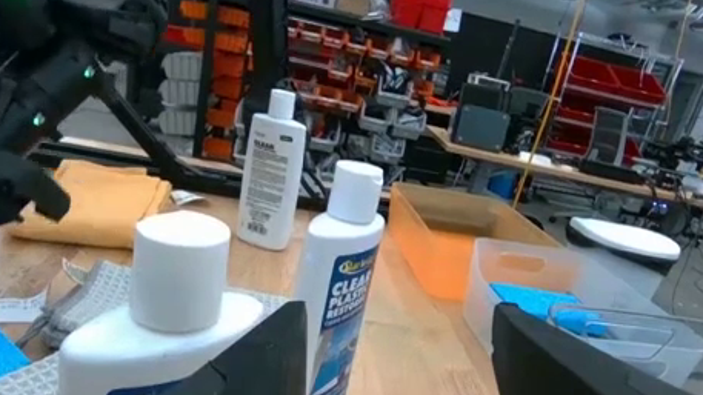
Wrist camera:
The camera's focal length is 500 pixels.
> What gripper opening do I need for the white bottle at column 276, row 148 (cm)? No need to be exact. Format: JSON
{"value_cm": 7}
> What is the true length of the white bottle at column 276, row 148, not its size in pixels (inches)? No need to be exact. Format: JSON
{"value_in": 7}
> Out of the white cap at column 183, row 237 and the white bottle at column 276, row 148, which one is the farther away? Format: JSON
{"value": "white bottle"}
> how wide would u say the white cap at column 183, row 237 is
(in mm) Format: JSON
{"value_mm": 26}
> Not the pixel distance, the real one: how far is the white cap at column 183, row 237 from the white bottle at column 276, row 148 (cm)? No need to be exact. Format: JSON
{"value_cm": 42}
